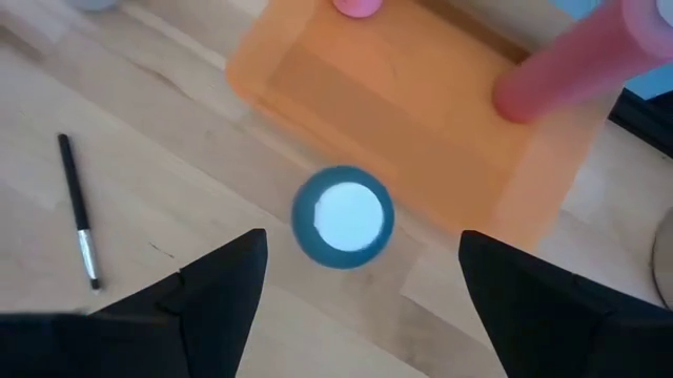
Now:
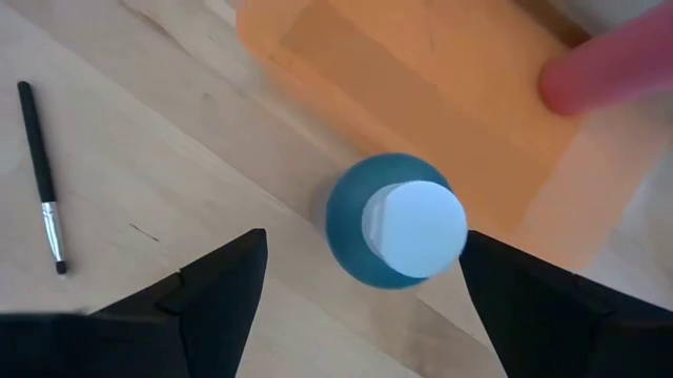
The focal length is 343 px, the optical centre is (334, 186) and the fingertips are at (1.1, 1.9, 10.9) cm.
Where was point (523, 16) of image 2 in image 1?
[472, 42]
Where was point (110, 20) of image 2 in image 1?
[129, 79]
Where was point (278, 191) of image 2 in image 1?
[271, 208]
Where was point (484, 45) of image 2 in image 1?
[441, 70]
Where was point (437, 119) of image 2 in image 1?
[407, 137]
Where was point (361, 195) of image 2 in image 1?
[314, 198]
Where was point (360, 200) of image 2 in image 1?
[312, 201]
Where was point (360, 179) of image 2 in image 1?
[315, 186]
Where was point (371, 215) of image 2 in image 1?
[314, 209]
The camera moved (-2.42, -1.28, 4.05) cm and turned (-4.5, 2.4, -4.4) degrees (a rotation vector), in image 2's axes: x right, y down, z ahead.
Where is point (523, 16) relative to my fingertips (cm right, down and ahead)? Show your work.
Match in image 1: (472, 42)
Lens distortion: small
Without the rotation = (472, 42) rotated by (4.5, -2.4, 4.4) degrees = (472, 23)
Shift in x = 472 − 523 = -51 px
Pixels from centre = 472 − 334 = 138 px
Depth = (focal length × move right − pixels from centre × move ahead) ÷ shift = (343 × (-2.42) − 138 × 4.05) ÷ (-51) = (-830.06 − 558.9) ÷ (-51) = -1388.96 ÷ (-51) = 27.2 cm
Right of the camera ≈ 15.1 cm
Down from the camera ≈ -13.7 cm
From the fingertips = (right, down, depth) − fingertips = (15.1, -13.7, 27.2) − (1.1, 1.9, 10.9) = (14.0, -15.6, 16.3) cm
Between the fingers? no
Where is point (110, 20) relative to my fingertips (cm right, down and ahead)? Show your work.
Match in image 1: (129, 79)
Lens distortion: small
Without the rotation = (129, 79) rotated by (4.5, -2.4, 4.4) degrees = (113, 28)
Shift in y = 28 − 20 = 8 px, too small to triangulate
Depth by eye ≈ 24.1 cm
Right of the camera ≈ -15.9 cm
Down from the camera ≈ -11.9 cm
From the fingertips = (right, down, depth) − fingertips = (-15.9, -11.9, 24.1) − (1.1, 1.9, 10.9) = (-17.0, -13.8, 13.2) cm
Between the fingers? no
